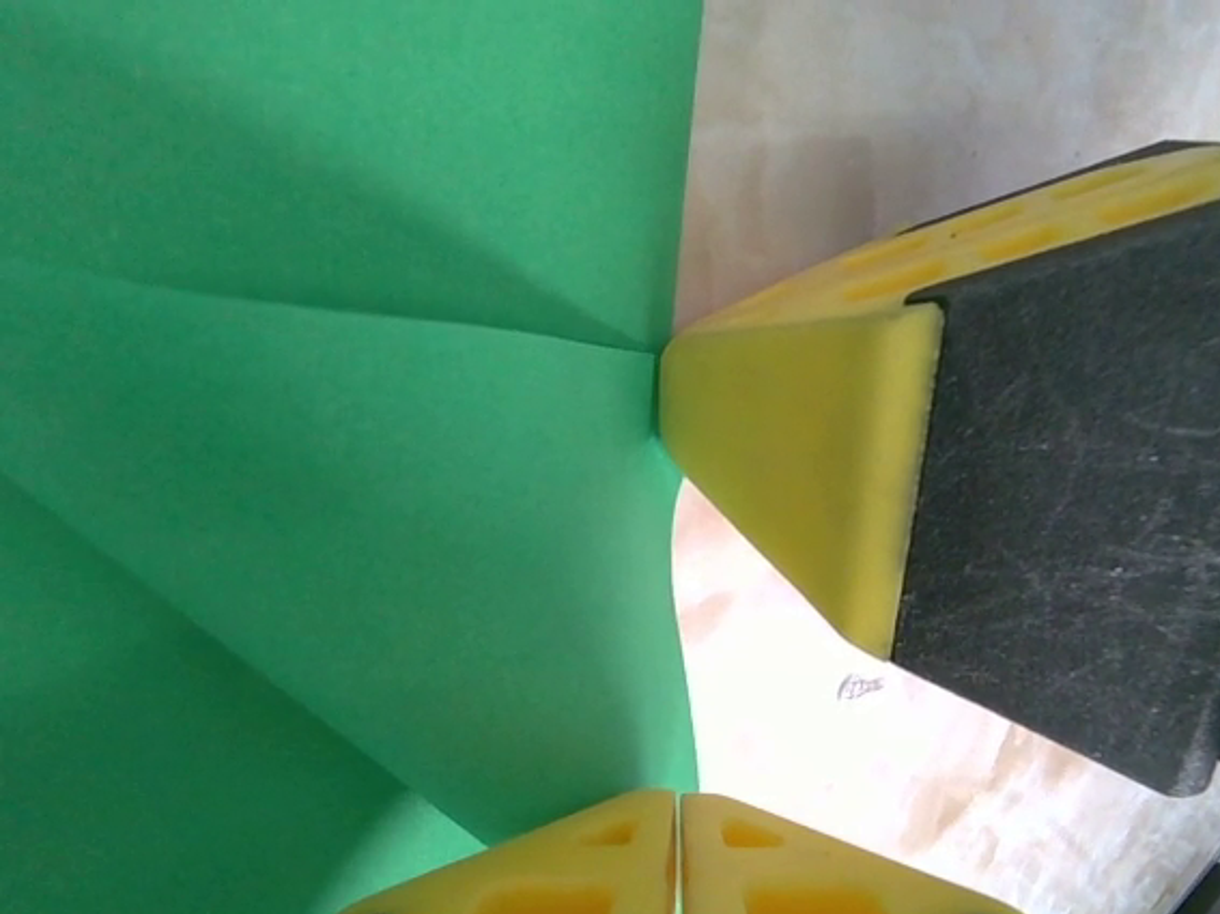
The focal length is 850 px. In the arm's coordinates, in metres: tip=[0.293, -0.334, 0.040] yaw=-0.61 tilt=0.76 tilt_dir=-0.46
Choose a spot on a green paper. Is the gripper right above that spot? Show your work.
Green paper: at (427, 160)
Where the gripper would land: (566, 746)
Error right in the image ≈ -0.011 m
Error up in the image ≈ 0.069 m
Image right, in the arm's axes = (cos(yaw), sin(yaw)) = (cos(-0.61), sin(-0.61)) = (0.820, -0.573)
Image up, in the arm's axes = (-sin(yaw), cos(yaw)) = (0.573, 0.820)
Move = error right × image right + error up × image up = -0.011 × (0.820, -0.573) + 0.069 × (0.573, 0.820) = (0.031, 0.063) m
Target = tip + move = (0.293, -0.334) + (0.031, 0.063) = (0.324, -0.271) m
Distance to move = √(0.031² + 0.063²) = 0.070 m
Lined up (within 0.02 m)? 0.070 ≥ 0.02, so no
